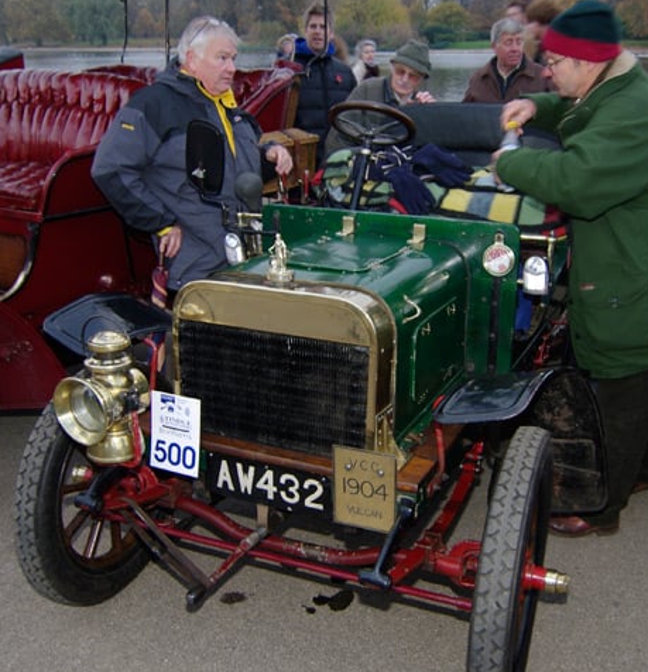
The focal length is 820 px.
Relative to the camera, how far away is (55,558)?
2.67 m

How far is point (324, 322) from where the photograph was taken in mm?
2322

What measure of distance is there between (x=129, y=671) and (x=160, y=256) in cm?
178

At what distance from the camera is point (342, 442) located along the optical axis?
2407mm

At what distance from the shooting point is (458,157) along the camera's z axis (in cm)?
384

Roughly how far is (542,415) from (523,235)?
0.72m

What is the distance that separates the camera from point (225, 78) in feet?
11.9

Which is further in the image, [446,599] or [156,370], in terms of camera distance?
[156,370]

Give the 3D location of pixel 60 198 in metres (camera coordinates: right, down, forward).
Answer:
(-1.26, -0.66, 3.98)

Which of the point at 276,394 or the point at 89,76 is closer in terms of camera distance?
the point at 276,394

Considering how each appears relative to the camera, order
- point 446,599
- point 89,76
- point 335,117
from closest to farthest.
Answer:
point 446,599, point 335,117, point 89,76

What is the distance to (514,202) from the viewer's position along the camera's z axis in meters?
3.45

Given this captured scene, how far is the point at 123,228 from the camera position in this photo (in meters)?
4.43

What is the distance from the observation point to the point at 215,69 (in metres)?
3.58

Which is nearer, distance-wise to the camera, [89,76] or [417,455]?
[417,455]

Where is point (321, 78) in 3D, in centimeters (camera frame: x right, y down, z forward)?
(-2, -202, 646)

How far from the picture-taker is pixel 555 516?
342cm

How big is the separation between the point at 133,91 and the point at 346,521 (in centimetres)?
349

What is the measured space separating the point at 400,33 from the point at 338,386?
28.8m

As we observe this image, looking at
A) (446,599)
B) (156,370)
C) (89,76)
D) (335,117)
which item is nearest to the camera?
(446,599)

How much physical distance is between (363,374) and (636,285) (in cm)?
125

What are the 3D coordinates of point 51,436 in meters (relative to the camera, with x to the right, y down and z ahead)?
(-0.87, 0.32, 2.64)

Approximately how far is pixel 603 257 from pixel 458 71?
25.4m
